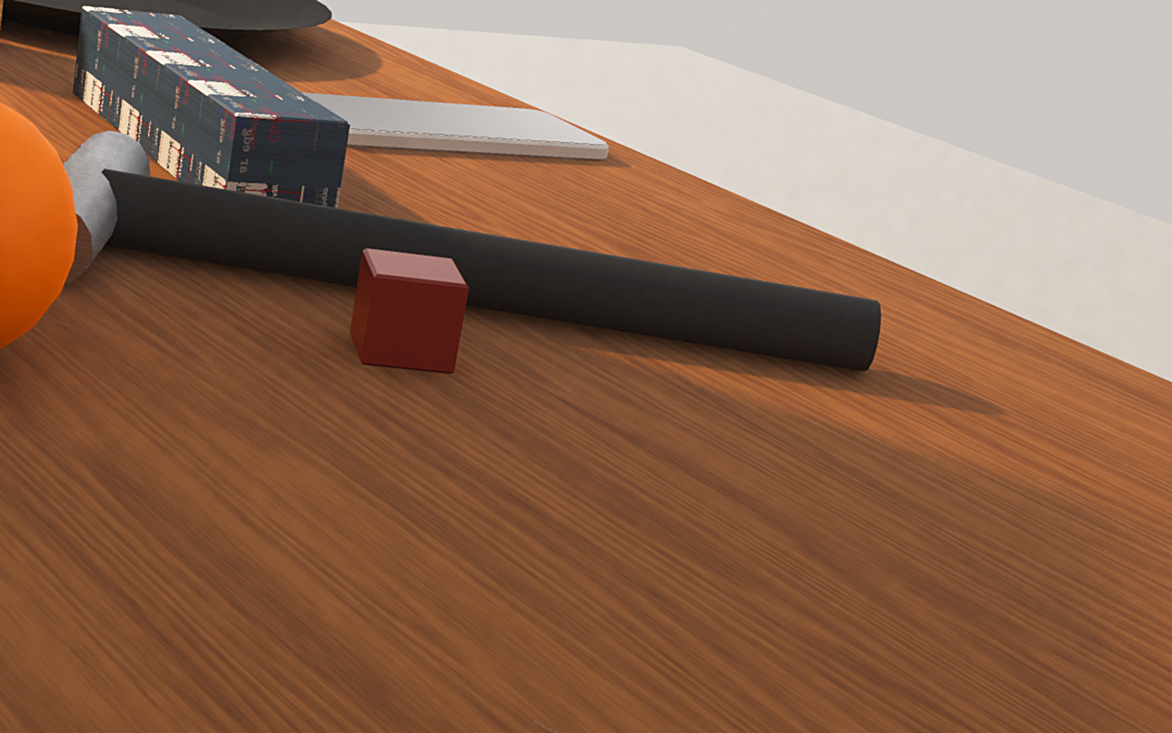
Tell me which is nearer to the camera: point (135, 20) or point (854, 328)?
point (854, 328)

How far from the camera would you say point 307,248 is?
671 mm

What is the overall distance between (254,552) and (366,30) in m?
5.78

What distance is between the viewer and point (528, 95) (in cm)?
558.5

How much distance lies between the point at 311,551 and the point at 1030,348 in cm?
38.8

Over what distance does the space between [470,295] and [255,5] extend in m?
0.52

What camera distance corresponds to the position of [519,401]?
60.6cm

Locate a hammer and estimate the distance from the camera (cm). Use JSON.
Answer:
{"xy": [480, 258], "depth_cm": 67.7}

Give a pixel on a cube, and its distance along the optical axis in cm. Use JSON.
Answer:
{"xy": [408, 311], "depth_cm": 60.8}

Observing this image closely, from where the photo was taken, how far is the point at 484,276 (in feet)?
2.22

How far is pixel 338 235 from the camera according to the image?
2.205 ft

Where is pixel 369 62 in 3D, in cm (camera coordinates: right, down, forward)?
(-11.8, -16.5, 110.5)

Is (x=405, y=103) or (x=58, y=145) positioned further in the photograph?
(x=405, y=103)

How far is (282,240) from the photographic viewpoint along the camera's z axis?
0.67 metres

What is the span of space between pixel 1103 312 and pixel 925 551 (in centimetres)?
396.2

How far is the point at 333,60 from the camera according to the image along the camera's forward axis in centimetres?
109.2

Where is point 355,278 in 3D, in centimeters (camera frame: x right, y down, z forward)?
(-7.7, -2.9, 67.7)

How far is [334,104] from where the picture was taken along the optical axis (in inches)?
36.83

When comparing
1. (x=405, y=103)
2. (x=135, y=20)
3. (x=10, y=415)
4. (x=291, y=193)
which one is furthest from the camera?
(x=405, y=103)
